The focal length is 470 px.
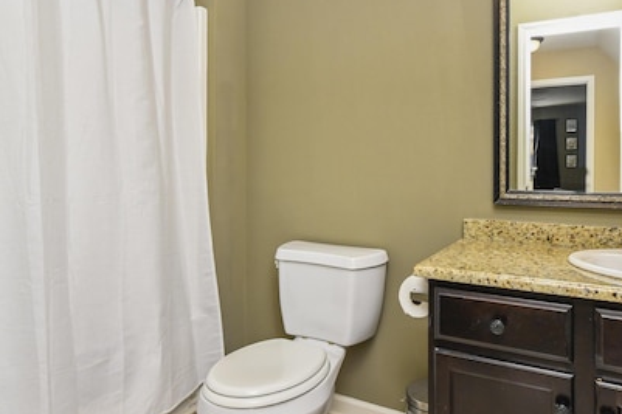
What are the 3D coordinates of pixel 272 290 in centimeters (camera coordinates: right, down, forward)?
(-18, 39, 227)

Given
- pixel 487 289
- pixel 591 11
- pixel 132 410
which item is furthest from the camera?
pixel 132 410

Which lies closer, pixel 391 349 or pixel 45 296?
pixel 45 296

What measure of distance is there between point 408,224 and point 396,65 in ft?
2.12

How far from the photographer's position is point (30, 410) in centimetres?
151

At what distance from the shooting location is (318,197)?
2.09 m

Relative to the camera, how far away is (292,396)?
1482 millimetres

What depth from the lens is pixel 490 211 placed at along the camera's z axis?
5.55 ft

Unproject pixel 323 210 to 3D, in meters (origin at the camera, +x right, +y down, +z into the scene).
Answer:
(0.06, 0.01, 2.08)

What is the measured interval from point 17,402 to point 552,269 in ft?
5.21

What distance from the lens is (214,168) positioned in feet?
6.88

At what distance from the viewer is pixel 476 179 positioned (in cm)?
171

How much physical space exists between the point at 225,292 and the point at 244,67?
1064 mm

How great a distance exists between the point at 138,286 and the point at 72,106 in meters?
0.70

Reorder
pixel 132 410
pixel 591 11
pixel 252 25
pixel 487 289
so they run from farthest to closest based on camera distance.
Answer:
pixel 252 25
pixel 132 410
pixel 591 11
pixel 487 289

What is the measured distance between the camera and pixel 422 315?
1.41 m

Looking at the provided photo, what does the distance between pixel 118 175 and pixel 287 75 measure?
855 mm

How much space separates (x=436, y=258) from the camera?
54.1 inches

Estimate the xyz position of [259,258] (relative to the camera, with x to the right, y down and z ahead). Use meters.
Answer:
(-0.24, 0.24, 2.29)

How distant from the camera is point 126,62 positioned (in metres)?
1.76

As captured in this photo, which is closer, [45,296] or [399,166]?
[45,296]

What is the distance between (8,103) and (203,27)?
2.92 ft
